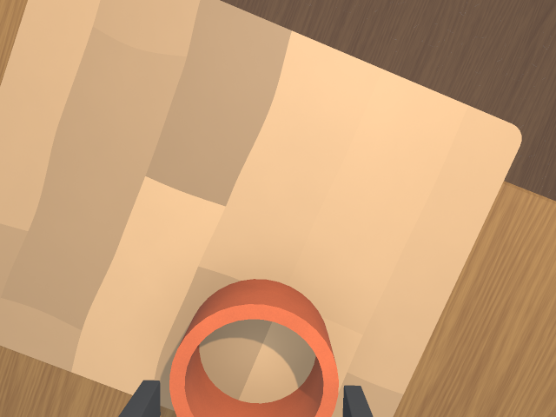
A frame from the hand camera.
distance camera to point (47, 238) (centimetres):
30
point (368, 307) camera depth (centimetres):
30
point (314, 45) distance from lens (centimetres):
28
sensor-to-point (72, 161) distance (centimetres):
29
estimated depth of point (300, 355) (centimetres):
31
camera-to-point (460, 370) distance (centimetres):
31
sensor-to-point (171, 76) distance (centimetres):
28
range point (368, 307) to point (171, 76) (centimetres):
19
